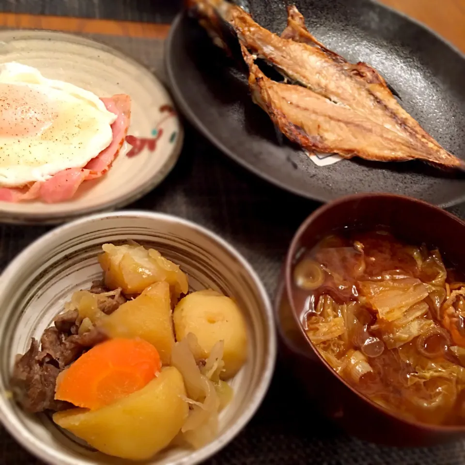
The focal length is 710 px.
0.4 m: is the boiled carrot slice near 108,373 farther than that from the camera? no
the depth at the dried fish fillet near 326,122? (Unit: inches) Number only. 19.7
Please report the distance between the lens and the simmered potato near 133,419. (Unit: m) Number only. 0.292
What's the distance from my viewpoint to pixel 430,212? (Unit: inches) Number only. 14.3
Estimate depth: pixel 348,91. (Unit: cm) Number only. 53.0
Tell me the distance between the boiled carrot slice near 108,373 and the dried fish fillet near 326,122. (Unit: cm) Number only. 26.9
